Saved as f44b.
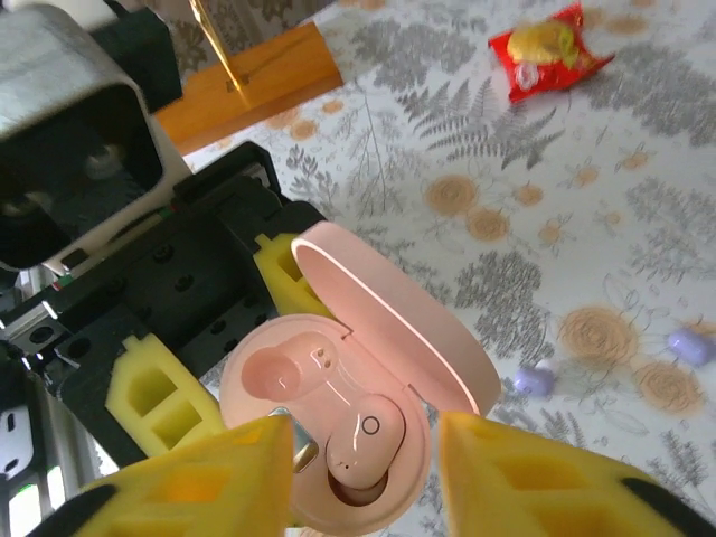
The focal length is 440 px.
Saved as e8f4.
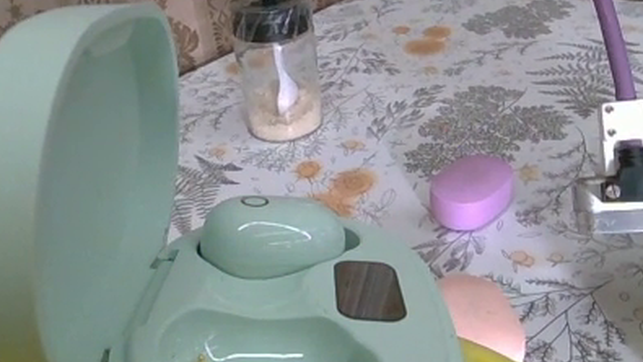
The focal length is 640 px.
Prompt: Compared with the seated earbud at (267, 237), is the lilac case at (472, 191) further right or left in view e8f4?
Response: right

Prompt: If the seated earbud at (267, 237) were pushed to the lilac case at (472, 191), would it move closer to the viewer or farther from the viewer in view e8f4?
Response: farther

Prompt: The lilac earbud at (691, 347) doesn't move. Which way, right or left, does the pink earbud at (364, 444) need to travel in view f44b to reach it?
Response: right

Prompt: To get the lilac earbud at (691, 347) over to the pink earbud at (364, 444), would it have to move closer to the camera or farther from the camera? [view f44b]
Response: closer

